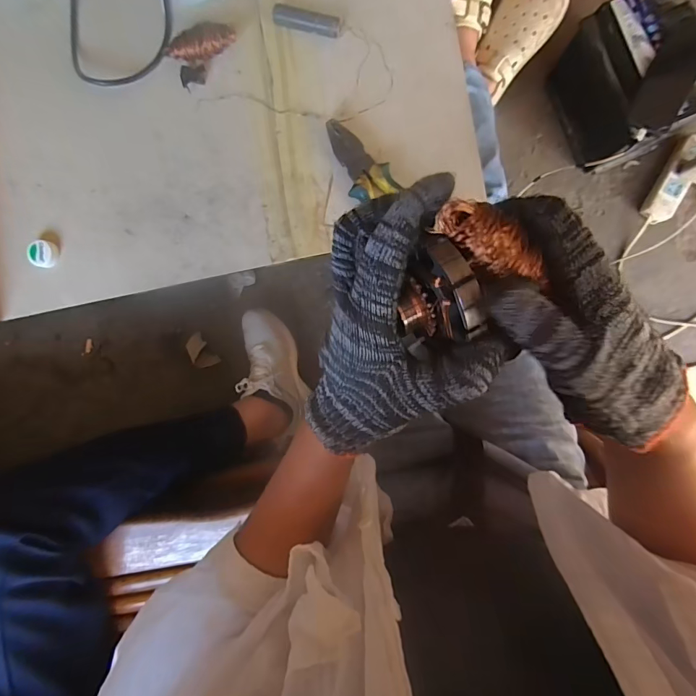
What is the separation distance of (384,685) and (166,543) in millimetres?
565

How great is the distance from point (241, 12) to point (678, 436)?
0.566 meters

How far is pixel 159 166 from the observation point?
46.9 centimetres

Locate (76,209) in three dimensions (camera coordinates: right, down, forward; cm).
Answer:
(-32.6, -16.6, 47.5)

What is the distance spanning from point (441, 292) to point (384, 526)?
0.281 meters

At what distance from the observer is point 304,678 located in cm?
19.7

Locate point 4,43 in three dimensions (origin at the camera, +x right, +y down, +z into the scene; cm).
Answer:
(-41.3, -36.6, 47.1)

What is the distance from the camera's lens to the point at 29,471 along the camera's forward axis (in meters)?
0.511

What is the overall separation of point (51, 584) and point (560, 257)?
0.726 meters

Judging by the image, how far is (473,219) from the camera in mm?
194

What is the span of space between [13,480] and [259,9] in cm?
63.2

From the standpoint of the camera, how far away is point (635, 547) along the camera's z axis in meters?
0.259

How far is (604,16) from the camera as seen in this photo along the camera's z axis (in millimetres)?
678

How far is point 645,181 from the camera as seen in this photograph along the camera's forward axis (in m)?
0.841

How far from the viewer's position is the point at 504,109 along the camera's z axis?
2.814 ft

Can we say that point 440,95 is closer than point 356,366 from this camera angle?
No

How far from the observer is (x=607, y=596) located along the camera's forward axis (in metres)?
0.240

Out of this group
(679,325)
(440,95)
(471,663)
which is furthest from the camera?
(679,325)

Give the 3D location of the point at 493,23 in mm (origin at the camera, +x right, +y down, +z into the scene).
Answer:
(255, -572, 711)

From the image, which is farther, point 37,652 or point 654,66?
point 654,66

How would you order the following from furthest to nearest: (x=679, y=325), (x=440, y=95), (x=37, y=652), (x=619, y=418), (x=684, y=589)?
(x=679, y=325), (x=37, y=652), (x=440, y=95), (x=684, y=589), (x=619, y=418)

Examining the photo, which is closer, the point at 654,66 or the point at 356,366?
the point at 356,366

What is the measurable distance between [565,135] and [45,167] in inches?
36.29
